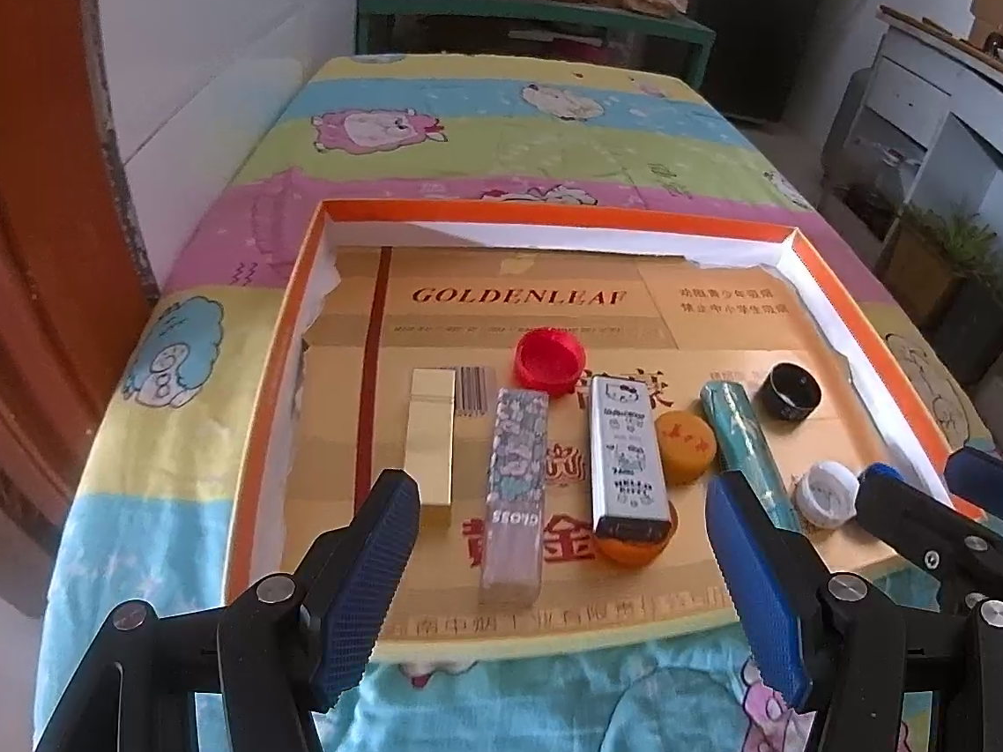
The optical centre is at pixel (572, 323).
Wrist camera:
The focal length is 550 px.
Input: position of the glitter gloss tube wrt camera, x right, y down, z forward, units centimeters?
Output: (-1.8, 5.0, 18.2)
